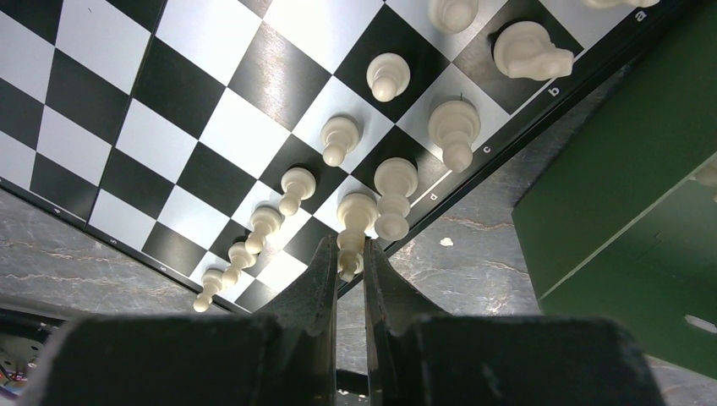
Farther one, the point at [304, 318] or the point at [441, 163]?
The point at [441, 163]
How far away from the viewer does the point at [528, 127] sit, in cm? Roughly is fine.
14 cm
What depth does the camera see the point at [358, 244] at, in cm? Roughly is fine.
14 cm
